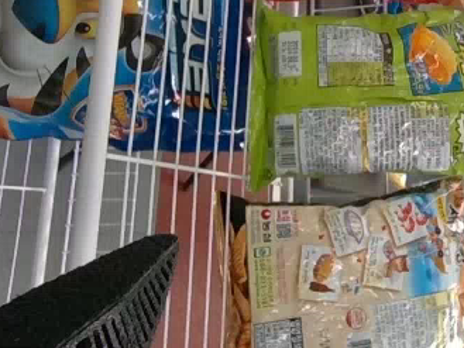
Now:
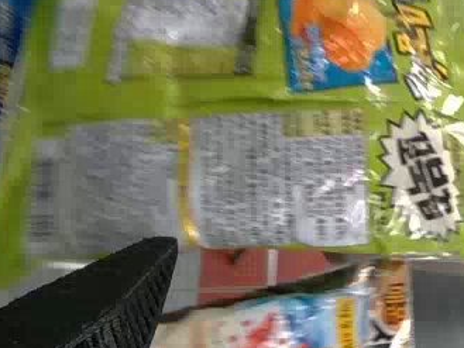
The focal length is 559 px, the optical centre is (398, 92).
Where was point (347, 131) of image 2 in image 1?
[441, 115]
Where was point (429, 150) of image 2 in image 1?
out of view
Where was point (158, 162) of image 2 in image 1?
[351, 129]
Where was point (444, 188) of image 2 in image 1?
out of view
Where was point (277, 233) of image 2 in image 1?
[408, 164]
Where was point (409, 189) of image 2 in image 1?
out of view
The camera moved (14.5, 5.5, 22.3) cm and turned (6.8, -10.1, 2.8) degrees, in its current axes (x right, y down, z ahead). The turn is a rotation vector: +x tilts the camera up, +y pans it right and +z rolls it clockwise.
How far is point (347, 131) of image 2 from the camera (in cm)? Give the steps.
Same point in image 1: (441, 115)
Lens distortion: small
Corrected for the turn = (441, 115) rotated by (-6.8, 10.1, -2.8) degrees = (547, 179)
Shift in x = 547 - 347 = 200 px
Pixels from centre = 547 - 398 = 149 px
Depth = (focal length × move right - pixels from centre × move ahead) / shift = (559 × 14.5 - 149 × 22.3) / 200 = (8105.5 - 3322.7) / 200 = 4782.8 / 200 = 23.9 cm
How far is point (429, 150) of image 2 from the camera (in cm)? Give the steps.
Same point in image 1: out of view, so can't triangulate
Estimated depth ≈ 24.5 cm
